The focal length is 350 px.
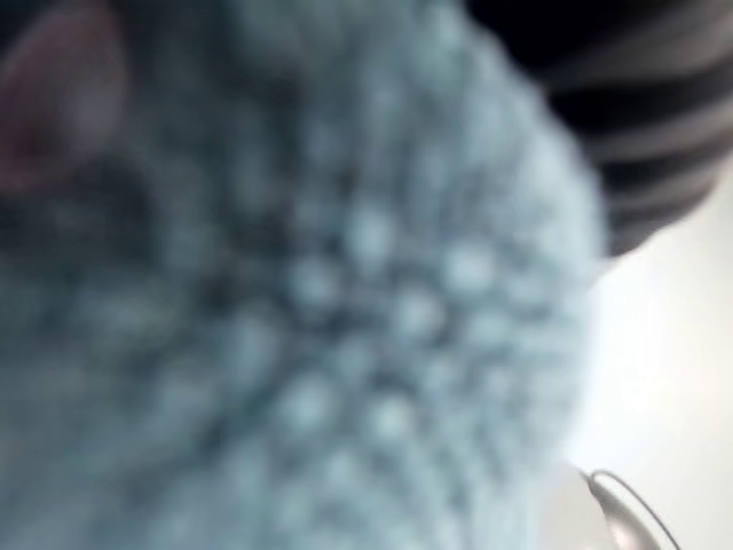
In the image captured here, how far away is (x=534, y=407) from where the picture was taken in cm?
7.0

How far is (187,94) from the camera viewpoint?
87 millimetres

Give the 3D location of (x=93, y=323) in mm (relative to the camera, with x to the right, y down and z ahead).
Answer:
(-66, 9, 81)

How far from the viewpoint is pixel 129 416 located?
0.264ft

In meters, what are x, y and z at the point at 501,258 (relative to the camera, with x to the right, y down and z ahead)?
(0.022, -0.005, 0.062)

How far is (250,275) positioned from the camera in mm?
95

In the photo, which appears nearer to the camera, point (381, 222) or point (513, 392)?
point (513, 392)

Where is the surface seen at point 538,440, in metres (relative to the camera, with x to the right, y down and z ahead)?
(0.034, 0.032, 0.072)

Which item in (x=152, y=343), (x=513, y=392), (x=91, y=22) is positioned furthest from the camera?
(x=152, y=343)

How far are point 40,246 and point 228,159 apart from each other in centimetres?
4.6

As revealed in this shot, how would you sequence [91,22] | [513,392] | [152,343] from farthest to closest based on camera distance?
[152,343] > [513,392] > [91,22]

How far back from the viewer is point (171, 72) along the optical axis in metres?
0.076

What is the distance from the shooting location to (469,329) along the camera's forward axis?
0.262 ft

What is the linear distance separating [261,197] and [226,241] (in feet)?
0.050

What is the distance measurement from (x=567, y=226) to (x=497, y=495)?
5.2 cm

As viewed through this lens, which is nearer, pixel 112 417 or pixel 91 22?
pixel 91 22

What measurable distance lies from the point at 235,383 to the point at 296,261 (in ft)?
0.118

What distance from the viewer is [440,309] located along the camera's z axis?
11.2cm

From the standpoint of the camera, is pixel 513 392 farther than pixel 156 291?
No

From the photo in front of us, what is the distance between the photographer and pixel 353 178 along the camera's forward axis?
0.102m

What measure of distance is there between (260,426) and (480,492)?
0.177 feet

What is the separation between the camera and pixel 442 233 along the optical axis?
6.6 cm

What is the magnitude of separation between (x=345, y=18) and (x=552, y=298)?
6.9 cm
